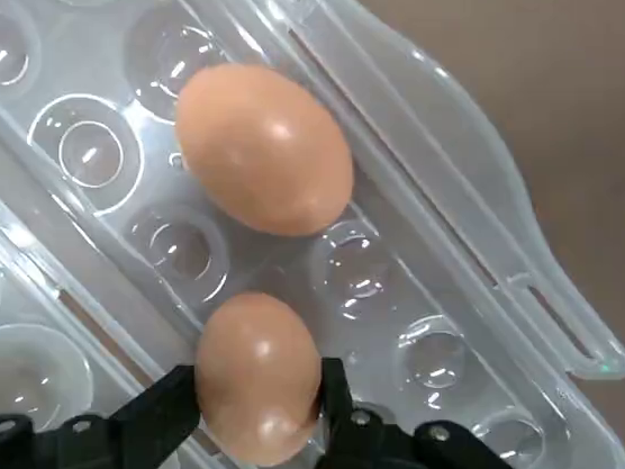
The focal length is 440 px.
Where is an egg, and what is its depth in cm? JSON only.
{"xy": [265, 151], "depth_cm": 11.8}
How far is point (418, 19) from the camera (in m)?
0.14
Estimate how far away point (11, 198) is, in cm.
15.3
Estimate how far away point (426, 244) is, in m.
0.15
